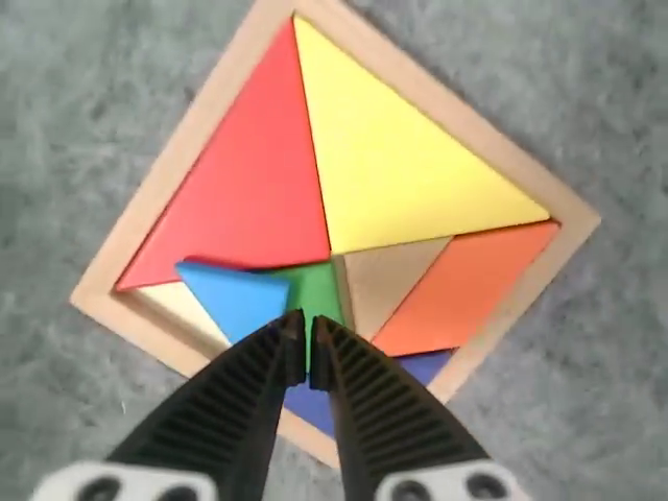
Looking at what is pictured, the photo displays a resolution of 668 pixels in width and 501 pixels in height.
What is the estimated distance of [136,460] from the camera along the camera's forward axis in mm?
76

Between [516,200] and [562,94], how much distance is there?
0.04 m

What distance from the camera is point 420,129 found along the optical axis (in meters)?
0.14

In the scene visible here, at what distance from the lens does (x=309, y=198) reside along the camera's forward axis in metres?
0.14

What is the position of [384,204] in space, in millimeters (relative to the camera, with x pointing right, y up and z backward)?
(13, 14, -145)

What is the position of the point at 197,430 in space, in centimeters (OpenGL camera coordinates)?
(-2.6, -3.2, -8.5)

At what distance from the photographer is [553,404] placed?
6.64 inches

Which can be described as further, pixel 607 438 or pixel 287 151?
pixel 607 438

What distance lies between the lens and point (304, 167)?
143 mm

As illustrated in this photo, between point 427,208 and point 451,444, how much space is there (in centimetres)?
7.8

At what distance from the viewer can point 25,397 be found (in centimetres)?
16.3

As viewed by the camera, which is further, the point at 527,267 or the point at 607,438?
the point at 607,438

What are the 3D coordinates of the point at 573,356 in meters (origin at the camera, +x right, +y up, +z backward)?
(0.080, -0.037, -0.165)

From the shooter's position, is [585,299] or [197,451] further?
[585,299]

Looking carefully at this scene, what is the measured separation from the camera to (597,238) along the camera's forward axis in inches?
6.13

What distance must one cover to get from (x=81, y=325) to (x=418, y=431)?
0.12m

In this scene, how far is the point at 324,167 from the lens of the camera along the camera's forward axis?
5.62 inches

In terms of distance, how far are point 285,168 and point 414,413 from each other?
83 mm

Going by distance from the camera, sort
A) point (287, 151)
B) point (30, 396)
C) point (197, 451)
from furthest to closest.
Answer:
point (30, 396)
point (287, 151)
point (197, 451)

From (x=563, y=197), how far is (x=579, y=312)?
0.140ft

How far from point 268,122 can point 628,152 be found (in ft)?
0.37

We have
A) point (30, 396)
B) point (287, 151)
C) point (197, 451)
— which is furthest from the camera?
point (30, 396)

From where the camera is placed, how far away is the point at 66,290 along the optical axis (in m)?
0.16
